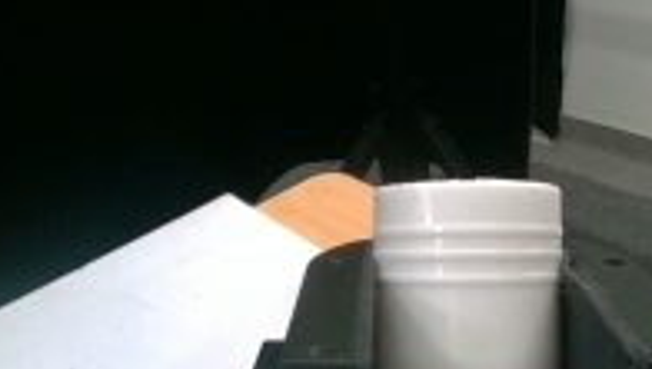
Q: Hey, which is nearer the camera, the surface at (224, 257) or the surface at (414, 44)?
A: the surface at (224, 257)
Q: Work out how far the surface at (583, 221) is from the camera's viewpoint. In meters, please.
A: 1.61 m
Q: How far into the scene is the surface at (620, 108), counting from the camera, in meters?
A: 1.80 m
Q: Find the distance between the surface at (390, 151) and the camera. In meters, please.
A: 1.55 m
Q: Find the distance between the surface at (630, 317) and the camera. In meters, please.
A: 0.08 m
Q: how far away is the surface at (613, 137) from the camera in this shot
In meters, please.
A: 1.83 m
